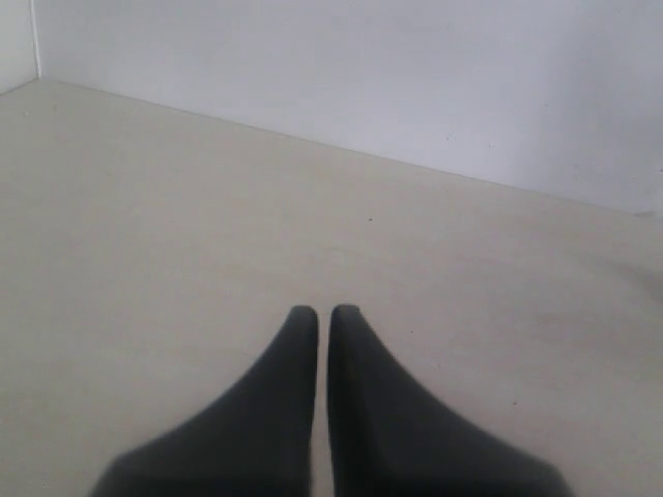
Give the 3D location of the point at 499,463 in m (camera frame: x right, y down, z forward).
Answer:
(0.019, 0.026, 0.056)

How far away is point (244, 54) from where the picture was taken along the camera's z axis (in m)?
0.62

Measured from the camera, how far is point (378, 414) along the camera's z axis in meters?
0.07

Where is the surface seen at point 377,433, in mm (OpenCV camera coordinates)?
(6, 26, 64)

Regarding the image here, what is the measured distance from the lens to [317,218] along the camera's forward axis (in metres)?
0.52

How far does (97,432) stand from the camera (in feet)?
0.94

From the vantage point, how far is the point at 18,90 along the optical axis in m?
0.64

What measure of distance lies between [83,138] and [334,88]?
0.29m

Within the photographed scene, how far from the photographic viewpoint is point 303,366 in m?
0.09

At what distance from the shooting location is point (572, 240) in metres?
0.58

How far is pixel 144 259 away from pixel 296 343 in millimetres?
355

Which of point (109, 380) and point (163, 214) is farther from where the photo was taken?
point (163, 214)

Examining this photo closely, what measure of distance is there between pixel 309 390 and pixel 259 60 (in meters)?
0.59

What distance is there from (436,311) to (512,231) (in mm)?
192

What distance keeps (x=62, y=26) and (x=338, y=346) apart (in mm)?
687

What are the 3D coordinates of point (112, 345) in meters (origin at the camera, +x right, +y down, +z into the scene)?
(-0.143, 0.079, 0.339)

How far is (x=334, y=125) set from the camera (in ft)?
2.15

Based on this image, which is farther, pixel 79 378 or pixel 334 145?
pixel 334 145

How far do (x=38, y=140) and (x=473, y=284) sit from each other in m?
0.47

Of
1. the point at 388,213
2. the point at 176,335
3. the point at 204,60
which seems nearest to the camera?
the point at 176,335

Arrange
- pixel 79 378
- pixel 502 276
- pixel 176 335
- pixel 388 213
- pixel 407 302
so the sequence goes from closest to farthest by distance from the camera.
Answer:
pixel 79 378
pixel 176 335
pixel 407 302
pixel 502 276
pixel 388 213

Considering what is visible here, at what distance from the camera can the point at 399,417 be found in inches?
2.72
